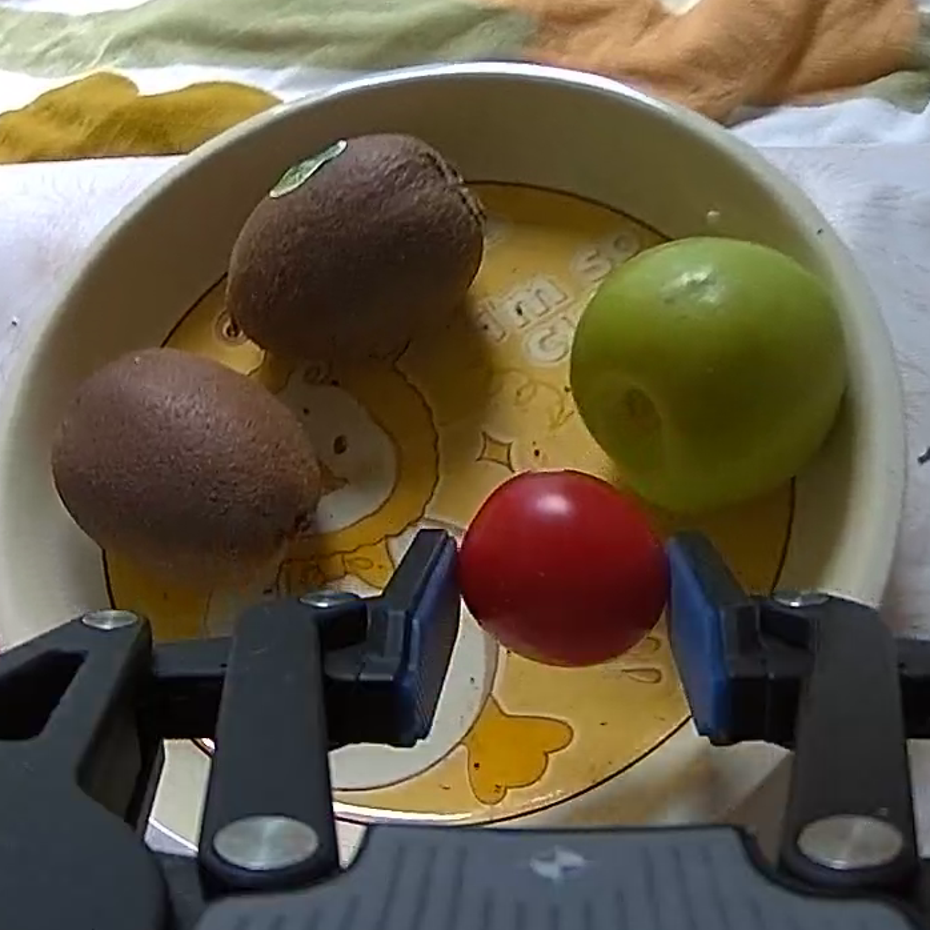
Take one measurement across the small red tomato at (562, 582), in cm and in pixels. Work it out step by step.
Real span ≈ 2.8 cm
Endpoints: (562, 470), (562, 666)
Span in the image = 666 − 470 = 196 px
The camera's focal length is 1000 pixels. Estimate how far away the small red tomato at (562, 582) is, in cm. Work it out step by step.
Depth = focal length × real span / span in the image = 1000 × 2.8 / 196 = 14.3 cm
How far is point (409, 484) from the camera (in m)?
0.221
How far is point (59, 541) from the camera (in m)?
0.205
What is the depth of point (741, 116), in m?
0.534
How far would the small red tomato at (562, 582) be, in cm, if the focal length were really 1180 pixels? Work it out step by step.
Depth = focal length × real span / span in the image = 1180 × 2.8 / 196 = 16.9 cm
